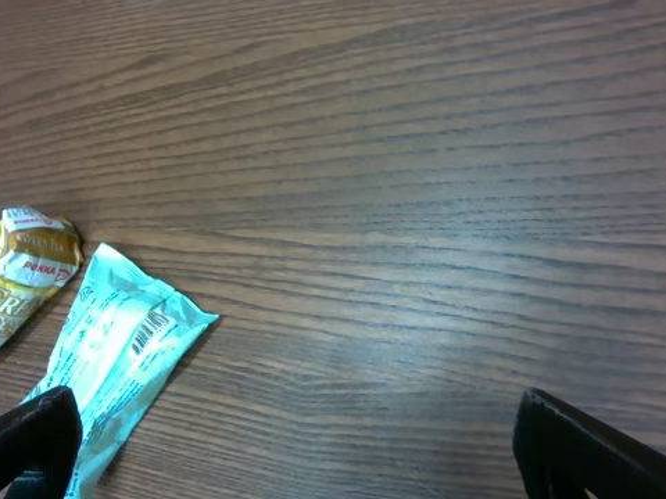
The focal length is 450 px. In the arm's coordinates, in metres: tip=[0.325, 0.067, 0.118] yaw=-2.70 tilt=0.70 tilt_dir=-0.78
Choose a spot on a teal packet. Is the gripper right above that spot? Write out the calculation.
Teal packet: at (133, 325)
Going straight down, the gripper lands at: (369, 376)
Error right in the picture ≈ -0.120 m
Error up in the picture ≈ 0.023 m
Picture right, in the arm's axes = (cos(yaw), sin(yaw)) = (cos(-2.70), sin(-2.70)) = (-0.904, -0.427)
Picture up, in the arm's axes = (-sin(yaw), cos(yaw)) = (0.427, -0.904)
Move = error right × picture right + error up × picture up = -0.120 × (-0.904, -0.427) + 0.023 × (0.427, -0.904) = (0.118, 0.030) m
New position = tip + move = (0.325, 0.067) + (0.118, 0.030) = (0.443, 0.097) m
Distance to move = √(0.118² + 0.030²) = 0.122 m
Lined up (within 0.02 m)? 0.122 ≥ 0.02, so no
